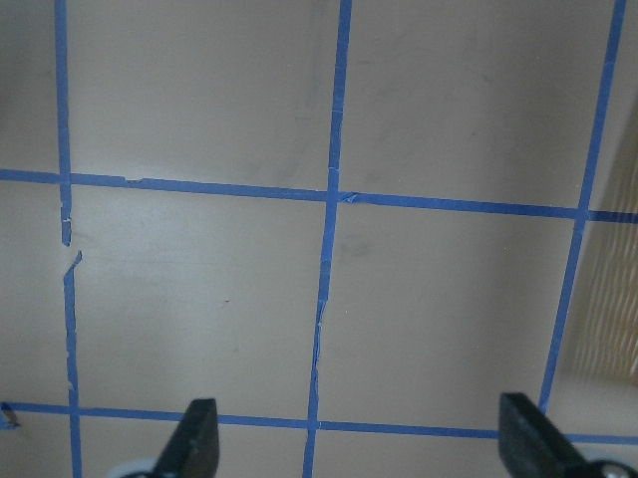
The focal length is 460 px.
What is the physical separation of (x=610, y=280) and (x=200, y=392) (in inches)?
16.78

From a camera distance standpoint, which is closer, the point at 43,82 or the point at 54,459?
the point at 43,82

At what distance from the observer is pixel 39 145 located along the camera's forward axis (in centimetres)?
41.6

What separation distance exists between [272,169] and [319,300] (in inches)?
5.30

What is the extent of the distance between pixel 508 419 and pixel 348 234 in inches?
12.15

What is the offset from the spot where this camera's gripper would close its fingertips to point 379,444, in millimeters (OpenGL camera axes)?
(47, -162, -330)

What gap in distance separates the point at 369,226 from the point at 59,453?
16.00 inches

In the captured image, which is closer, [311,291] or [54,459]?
[311,291]

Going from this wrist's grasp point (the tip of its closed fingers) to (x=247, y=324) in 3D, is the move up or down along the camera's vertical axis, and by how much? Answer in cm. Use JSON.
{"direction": "down", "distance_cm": 2.8}

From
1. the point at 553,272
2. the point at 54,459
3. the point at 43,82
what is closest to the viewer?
the point at 43,82

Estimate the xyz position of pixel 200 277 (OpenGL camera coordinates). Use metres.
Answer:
(-0.120, -0.040, -0.446)

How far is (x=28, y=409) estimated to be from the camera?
1.553ft

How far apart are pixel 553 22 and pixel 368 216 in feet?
0.768

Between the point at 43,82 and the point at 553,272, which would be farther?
the point at 553,272

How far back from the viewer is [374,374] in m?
0.472

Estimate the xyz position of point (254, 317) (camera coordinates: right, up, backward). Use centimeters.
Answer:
(-7.0, -8.0, -45.6)

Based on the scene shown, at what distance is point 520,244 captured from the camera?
1.457 ft

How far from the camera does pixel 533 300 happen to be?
45.7 cm

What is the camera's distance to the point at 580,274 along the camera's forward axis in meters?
0.452

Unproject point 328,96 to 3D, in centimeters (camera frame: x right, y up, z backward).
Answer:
(0.3, 12.5, -41.1)

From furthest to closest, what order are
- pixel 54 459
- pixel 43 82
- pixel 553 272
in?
pixel 54 459
pixel 553 272
pixel 43 82

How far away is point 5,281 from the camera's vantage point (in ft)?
1.455

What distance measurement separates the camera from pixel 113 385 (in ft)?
1.540

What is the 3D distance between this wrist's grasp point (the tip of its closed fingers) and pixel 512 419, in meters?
0.051

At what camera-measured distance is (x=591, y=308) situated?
0.460 meters

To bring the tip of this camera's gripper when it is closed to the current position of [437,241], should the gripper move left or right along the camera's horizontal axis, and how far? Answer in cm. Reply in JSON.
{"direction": "right", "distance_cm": 9.7}

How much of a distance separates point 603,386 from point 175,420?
448 mm
